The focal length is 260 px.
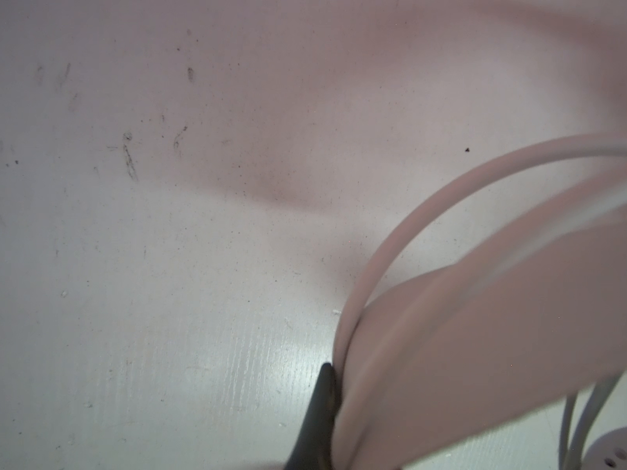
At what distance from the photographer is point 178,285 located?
6.22 inches

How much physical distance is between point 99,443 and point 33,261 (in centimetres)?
11.0

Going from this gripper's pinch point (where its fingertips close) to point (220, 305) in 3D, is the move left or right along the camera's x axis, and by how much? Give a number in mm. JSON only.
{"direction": "left", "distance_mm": 62}

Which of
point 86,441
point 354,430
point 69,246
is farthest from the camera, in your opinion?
point 86,441

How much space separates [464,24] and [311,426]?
0.182 meters

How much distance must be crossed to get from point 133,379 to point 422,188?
20.1cm

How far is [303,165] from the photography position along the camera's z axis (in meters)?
0.145

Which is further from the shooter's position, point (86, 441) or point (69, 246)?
point (86, 441)

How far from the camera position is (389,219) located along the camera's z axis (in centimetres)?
15.0

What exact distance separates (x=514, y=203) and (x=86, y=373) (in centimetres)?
27.0

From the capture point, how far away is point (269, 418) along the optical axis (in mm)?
174

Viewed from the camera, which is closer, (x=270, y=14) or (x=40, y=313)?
(x=270, y=14)

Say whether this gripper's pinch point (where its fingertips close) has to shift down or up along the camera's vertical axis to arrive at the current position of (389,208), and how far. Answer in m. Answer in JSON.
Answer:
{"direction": "up", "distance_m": 0.064}

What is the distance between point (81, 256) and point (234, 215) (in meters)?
0.084

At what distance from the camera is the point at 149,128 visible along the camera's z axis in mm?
143

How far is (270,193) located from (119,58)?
94mm

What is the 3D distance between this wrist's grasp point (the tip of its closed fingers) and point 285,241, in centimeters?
7.8

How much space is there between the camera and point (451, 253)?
0.153 meters

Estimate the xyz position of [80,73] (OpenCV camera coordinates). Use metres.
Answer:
(-0.113, -0.074, 0.139)

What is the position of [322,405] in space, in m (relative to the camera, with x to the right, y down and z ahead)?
(0.003, 0.044, 0.073)

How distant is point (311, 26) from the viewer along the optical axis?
0.133m

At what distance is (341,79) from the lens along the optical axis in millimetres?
137

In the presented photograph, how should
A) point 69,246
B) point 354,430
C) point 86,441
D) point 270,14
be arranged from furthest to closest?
point 86,441 → point 69,246 → point 270,14 → point 354,430

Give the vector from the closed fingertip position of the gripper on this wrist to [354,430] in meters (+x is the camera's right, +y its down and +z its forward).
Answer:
(0.001, -0.005, -0.031)

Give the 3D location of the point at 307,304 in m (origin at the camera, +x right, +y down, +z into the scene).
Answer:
(-0.003, 0.039, 0.159)

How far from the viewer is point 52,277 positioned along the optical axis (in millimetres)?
158

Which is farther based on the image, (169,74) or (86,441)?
(86,441)
